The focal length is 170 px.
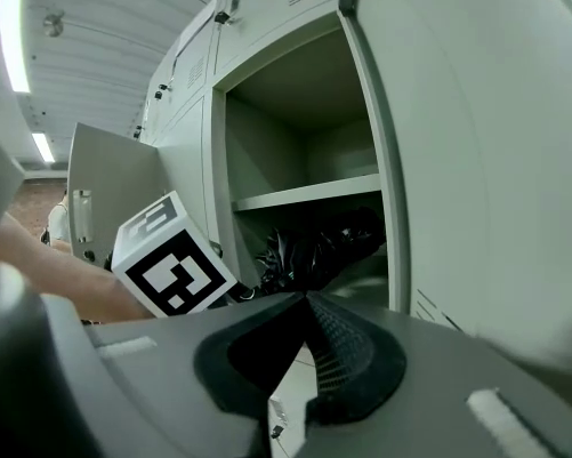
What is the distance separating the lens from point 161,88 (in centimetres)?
35.7

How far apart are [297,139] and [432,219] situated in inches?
20.38

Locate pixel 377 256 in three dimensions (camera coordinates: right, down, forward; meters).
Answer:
(0.282, 0.091, 0.494)

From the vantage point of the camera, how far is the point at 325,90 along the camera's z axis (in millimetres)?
287

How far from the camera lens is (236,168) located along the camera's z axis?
1.062 ft

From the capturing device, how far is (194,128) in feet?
0.93

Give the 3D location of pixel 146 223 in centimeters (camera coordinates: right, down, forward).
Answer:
(-11.4, -0.2, 12.3)

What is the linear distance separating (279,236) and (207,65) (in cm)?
37.8

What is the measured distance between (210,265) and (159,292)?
0.144ft

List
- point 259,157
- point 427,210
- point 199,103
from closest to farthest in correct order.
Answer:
point 427,210
point 199,103
point 259,157

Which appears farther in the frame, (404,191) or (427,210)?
(404,191)

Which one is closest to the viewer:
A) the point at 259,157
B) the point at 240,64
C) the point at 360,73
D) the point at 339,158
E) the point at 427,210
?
the point at 427,210

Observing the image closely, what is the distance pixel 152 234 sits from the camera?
4.28 inches

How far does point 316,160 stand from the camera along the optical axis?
560mm

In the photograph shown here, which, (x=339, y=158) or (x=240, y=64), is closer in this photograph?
(x=240, y=64)

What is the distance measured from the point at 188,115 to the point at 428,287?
0.46 metres

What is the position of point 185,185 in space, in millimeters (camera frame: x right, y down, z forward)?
(-203, -82, 319)

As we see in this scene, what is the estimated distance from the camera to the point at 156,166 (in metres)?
0.43

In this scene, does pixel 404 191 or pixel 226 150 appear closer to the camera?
pixel 404 191

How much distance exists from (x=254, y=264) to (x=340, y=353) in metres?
0.28

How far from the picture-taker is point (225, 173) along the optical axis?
274 mm

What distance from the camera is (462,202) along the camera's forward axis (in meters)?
0.06

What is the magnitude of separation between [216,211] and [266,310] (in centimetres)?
21.8
